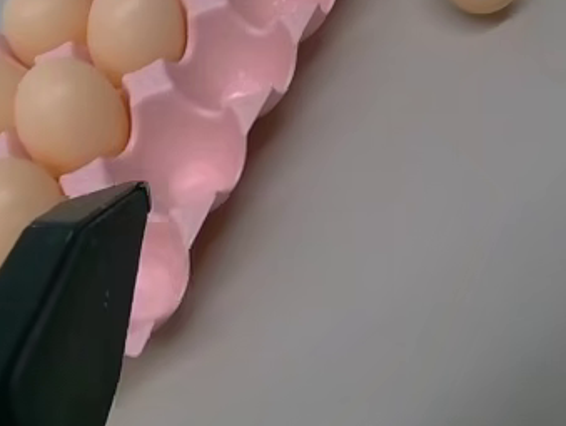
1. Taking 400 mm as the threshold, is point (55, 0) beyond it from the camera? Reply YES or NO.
NO
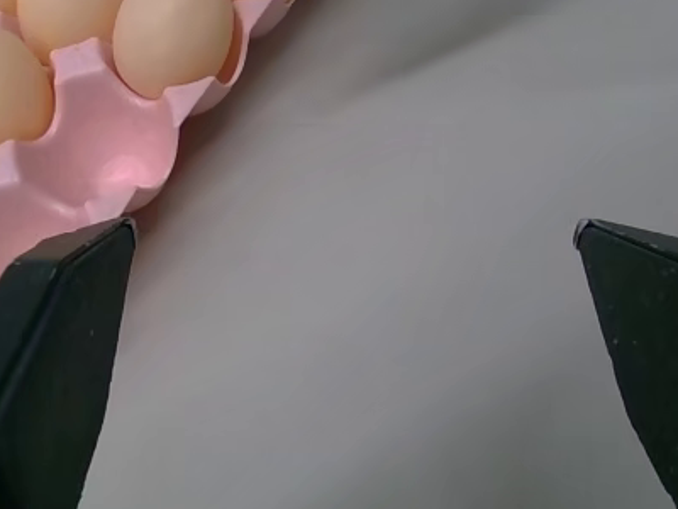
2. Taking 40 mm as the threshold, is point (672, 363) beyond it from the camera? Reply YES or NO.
YES
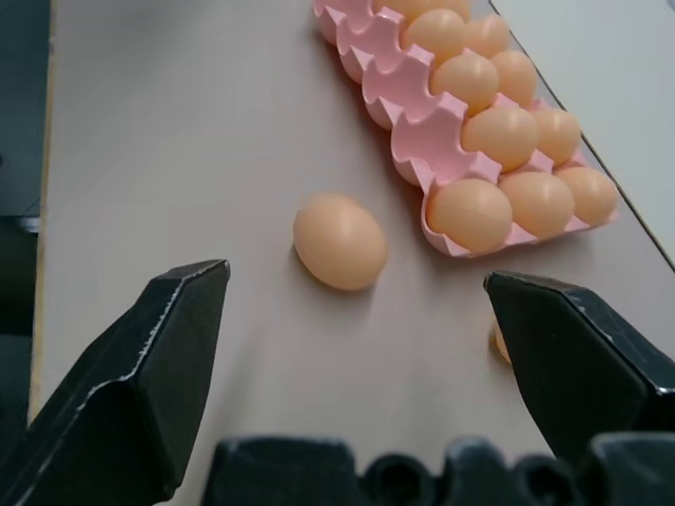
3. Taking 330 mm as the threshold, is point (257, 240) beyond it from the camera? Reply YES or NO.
NO
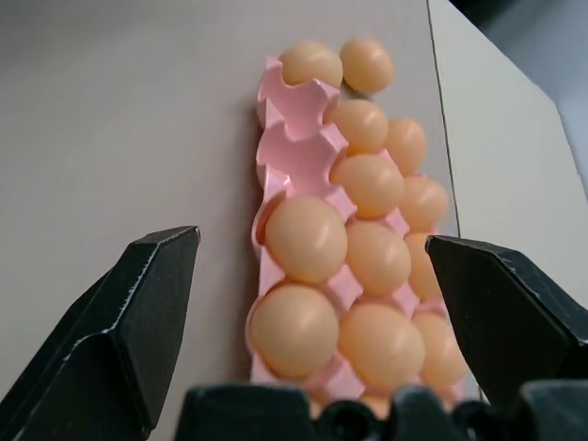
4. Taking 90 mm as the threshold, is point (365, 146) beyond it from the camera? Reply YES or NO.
YES
